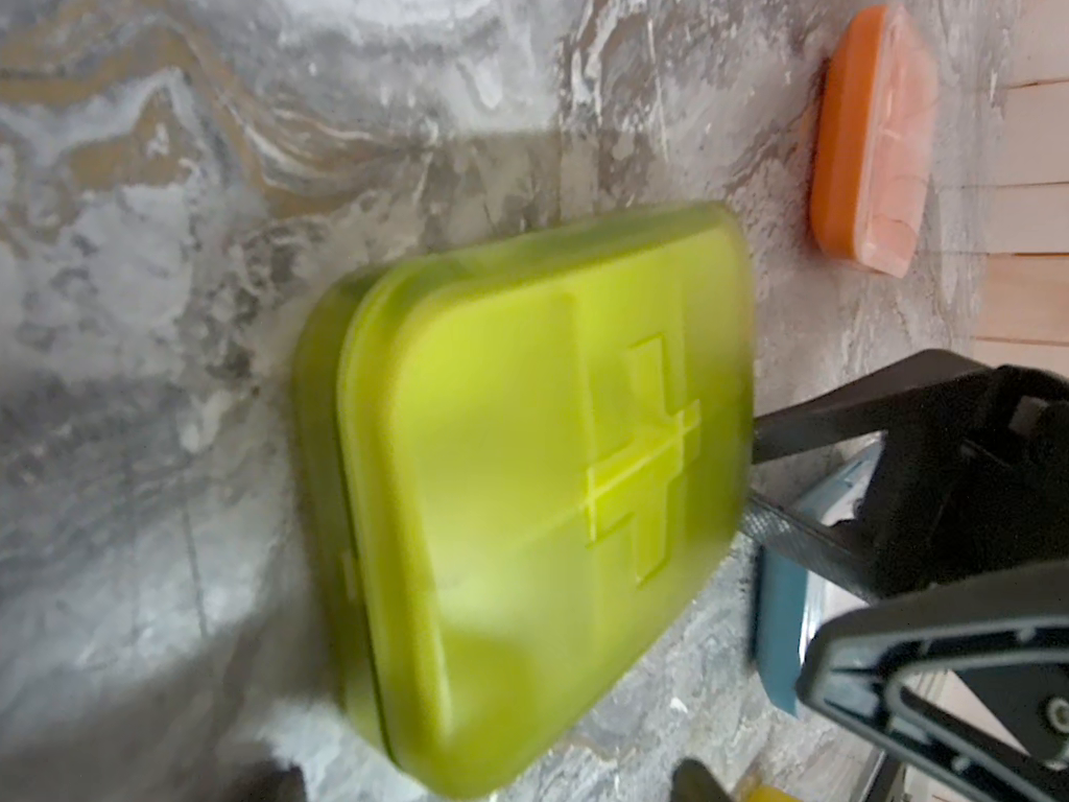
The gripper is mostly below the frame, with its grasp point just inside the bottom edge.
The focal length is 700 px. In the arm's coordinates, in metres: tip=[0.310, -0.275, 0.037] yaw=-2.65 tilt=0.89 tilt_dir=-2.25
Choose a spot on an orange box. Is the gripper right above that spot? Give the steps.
Orange box: at (873, 146)
Going straight down, the gripper lands at: (480, 790)
Error right in the image ≈ 0.167 m
Error up in the image ≈ 0.099 m
Image right, in the arm's axes = (cos(yaw), sin(yaw)) = (cos(-2.65), sin(-2.65)) = (-0.882, -0.472)
Image up, in the arm's axes = (-sin(yaw), cos(yaw)) = (0.472, -0.882)
Move = error right × image right + error up × image up = 0.167 × (-0.882, -0.472) + 0.099 × (0.472, -0.882) = (-0.101, -0.166) m
Target = tip + move = (0.310, -0.275) + (-0.101, -0.166) = (0.209, -0.441) m
Length of the move = √((-0.101)² + (-0.166)²) = 0.194 m
Lined up (within 0.02 m)? 0.194 ≥ 0.02, so no
